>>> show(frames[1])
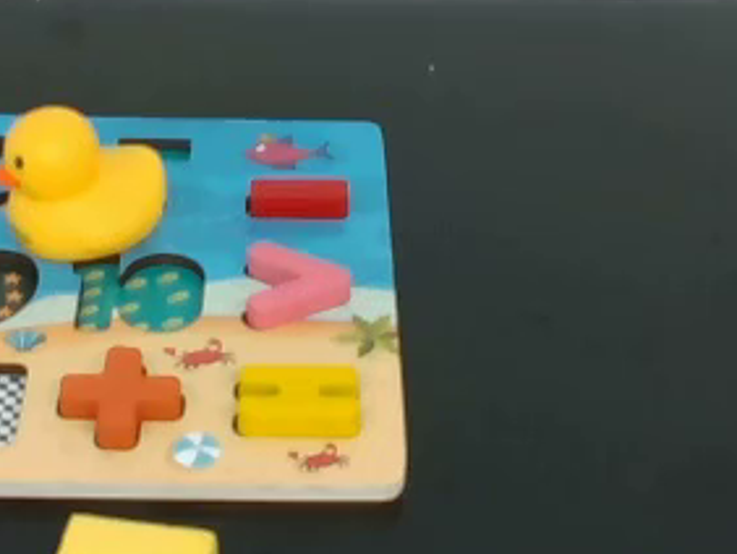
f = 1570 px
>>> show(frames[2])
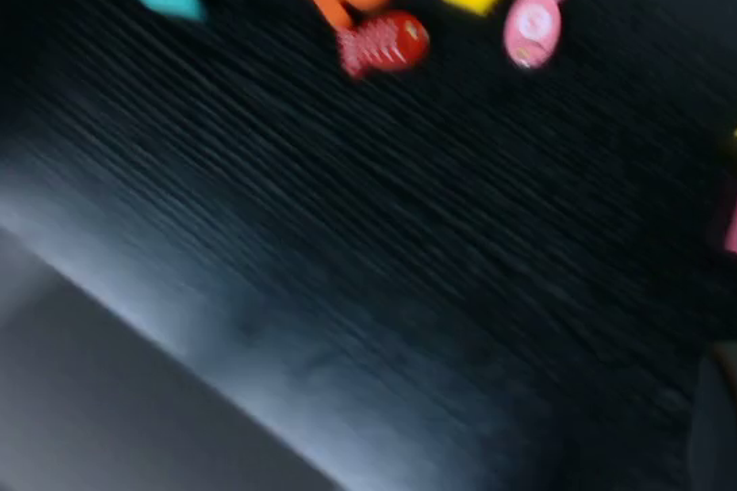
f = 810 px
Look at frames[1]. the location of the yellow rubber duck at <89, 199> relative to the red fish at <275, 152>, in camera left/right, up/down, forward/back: 5 centimetres left, 2 centimetres down and 5 centimetres back
